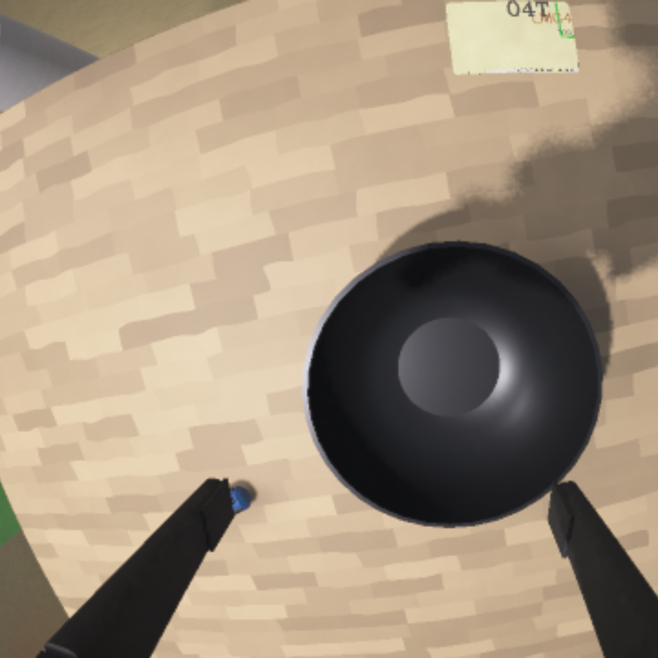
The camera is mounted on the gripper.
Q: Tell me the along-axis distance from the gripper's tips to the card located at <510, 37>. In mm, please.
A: 195 mm
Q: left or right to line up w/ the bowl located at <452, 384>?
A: Right
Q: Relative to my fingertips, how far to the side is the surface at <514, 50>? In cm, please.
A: Right 7.2 cm
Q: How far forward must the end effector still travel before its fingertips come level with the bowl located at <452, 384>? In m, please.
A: 0.188 m
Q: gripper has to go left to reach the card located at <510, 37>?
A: No
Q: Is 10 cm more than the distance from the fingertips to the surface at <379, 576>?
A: No
